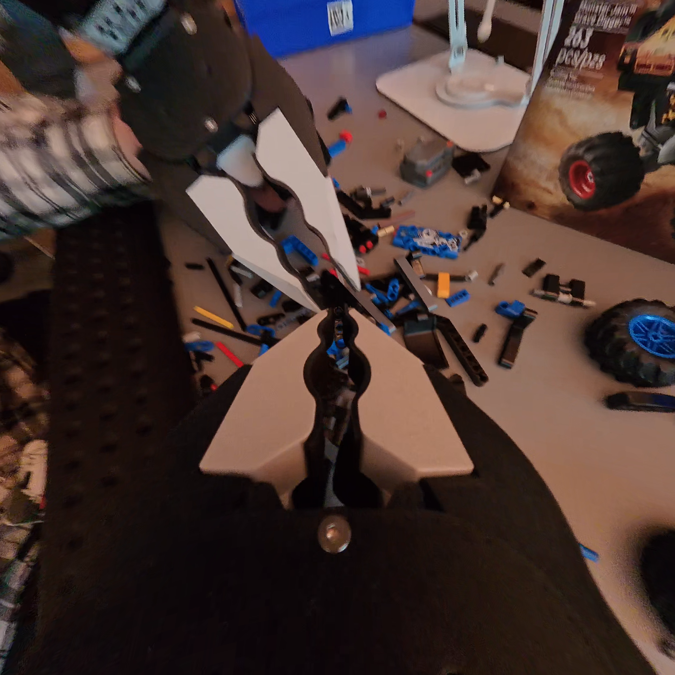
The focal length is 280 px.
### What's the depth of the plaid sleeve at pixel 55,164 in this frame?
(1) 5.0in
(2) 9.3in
2

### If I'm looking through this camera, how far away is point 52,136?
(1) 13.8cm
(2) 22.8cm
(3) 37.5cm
2

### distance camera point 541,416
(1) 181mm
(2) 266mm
1

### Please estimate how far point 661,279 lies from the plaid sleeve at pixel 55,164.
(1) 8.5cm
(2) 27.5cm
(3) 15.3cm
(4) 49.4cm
4

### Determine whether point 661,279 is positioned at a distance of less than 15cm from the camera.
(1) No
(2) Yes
1

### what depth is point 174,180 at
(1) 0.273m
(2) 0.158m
2

